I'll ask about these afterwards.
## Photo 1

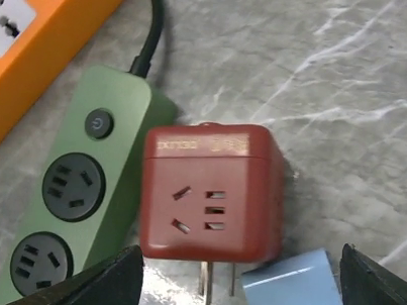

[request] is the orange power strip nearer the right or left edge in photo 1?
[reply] Left
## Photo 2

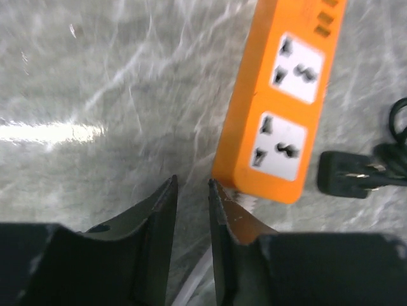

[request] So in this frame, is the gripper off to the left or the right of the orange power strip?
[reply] Left
